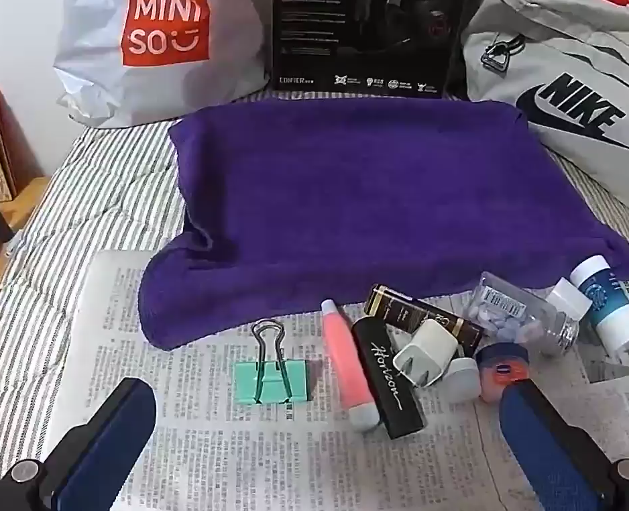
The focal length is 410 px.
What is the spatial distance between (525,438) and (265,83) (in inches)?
18.22

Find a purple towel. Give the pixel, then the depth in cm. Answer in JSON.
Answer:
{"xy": [363, 193], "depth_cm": 34.3}

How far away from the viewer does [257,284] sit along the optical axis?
0.249 metres

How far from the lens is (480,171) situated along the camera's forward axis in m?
0.369

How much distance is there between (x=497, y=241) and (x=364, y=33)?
266 mm

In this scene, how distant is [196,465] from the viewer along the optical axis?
0.202m

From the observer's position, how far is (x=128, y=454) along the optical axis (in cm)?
8.3

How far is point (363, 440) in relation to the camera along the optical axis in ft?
0.714

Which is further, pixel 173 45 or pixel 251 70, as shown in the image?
pixel 251 70

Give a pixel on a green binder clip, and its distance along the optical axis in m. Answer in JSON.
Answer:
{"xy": [272, 375], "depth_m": 0.228}

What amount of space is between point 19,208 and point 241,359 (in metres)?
0.594

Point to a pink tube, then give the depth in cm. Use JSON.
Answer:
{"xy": [345, 369], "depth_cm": 23.5}

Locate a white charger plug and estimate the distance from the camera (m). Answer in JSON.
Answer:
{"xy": [424, 352], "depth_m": 0.221}

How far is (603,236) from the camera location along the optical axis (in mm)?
275

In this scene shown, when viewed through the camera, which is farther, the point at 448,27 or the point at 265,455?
the point at 448,27

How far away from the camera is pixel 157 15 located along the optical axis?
306 mm

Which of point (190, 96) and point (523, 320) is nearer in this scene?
point (523, 320)

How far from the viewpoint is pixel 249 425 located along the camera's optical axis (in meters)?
0.221

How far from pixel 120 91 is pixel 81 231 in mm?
155

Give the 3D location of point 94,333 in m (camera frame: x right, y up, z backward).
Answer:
(-0.152, -0.053, -0.251)

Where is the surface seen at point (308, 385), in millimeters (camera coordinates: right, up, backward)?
(-4, -79, -240)
